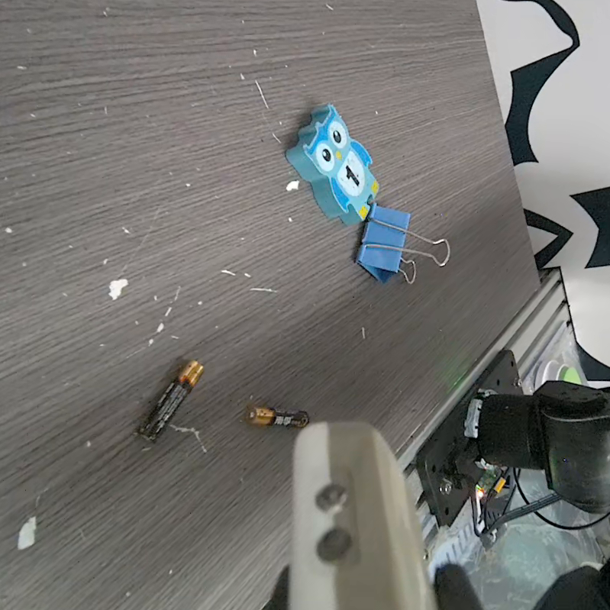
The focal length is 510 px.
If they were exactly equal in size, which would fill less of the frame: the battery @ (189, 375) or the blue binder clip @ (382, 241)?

the blue binder clip

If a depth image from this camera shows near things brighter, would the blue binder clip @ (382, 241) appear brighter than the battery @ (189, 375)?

no

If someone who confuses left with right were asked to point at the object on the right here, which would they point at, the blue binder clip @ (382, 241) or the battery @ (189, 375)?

the battery

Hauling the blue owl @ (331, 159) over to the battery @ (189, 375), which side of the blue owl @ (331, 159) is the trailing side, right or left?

right

